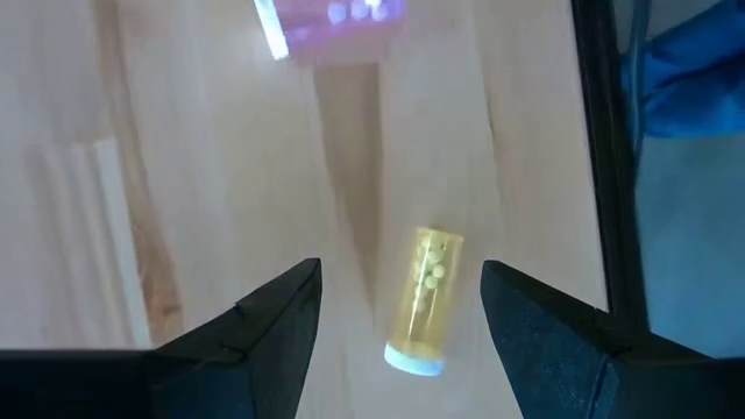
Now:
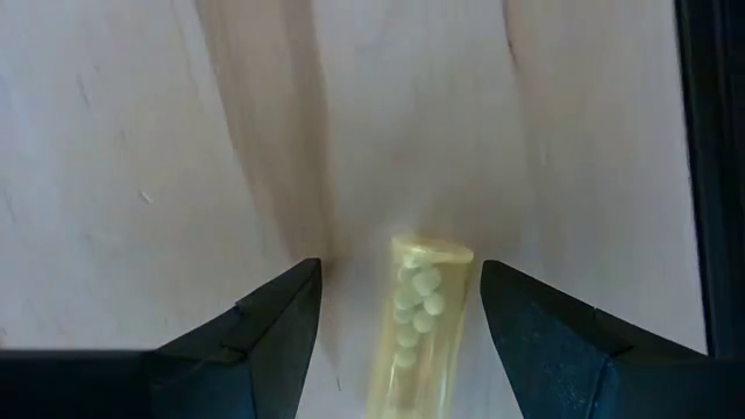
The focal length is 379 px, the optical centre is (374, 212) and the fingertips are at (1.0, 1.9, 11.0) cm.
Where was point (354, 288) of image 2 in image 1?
[390, 255]
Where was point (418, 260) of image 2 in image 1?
[431, 240]
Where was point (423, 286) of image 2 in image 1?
[432, 259]
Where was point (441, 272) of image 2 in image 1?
[444, 251]
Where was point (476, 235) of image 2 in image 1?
[467, 228]
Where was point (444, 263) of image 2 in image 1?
[446, 243]
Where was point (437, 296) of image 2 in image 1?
[440, 266]
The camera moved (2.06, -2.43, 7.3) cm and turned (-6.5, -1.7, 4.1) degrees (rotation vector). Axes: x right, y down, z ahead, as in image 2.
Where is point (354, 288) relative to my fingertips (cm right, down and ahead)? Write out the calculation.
Same point in image 1: (390, 255)
Lens distortion: small
Without the rotation = (390, 255) rotated by (6.5, 1.7, -4.1) degrees = (403, 210)
Disparity in y = 210 − 288 = -78 px
Pixels from centre = 210 − 212 = -2 px
Depth = (focal length × move down − pixels from centre × move ahead) / disparity = (379 × (-2.43) − (-2) × 7.3) / (-78) = (-920.97 − (-14.6)) / (-78) = -906.37 / (-78) = 11.6 cm
Right of the camera = (x − centre x) × depth / focal length = (354 − 374) × 11.6 / 379 = -0.6 cm
Down from the camera = (y − centre y) × depth / focal length = (288 − 212) × 11.6 / 379 = 2.3 cm
From the fingertips = (right, down, depth) − fingertips = (-0.6, 2.3, 11.6) − (1.0, 1.9, 11.0) = (-1.6, 0.4, 0.6) cm
Would the fingertips close on that exact spot? yes
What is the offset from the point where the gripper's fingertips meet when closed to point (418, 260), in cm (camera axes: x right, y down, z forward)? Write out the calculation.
Same point in image 1: (431, 240)
Lens distortion: small
Without the rotation = (431, 240) rotated by (6.5, 1.7, -4.1) degrees = (443, 192)
Disparity in y = 192 − 260 = -68 px
Pixels from centre = 192 − 212 = -20 px
Depth = (focal length × move down − pixels from centre × move ahead) / disparity = (379 × (-2.43) − (-20) × 7.3) / (-68) = (-920.97 − (-146)) / (-68) = -774.97 / (-68) = 11.4 cm
Right of the camera = (x − centre x) × depth / focal length = (418 − 374) × 11.4 / 379 = 1.3 cm
Down from the camera = (y − centre y) × depth / focal length = (260 − 212) × 11.4 / 379 = 1.4 cm
From the fingertips = (right, down, depth) − fingertips = (1.3, 1.4, 11.4) − (1.0, 1.9, 11.0) = (0.3, -0.5, 0.4) cm
Would the fingertips close on that exact spot? maybe
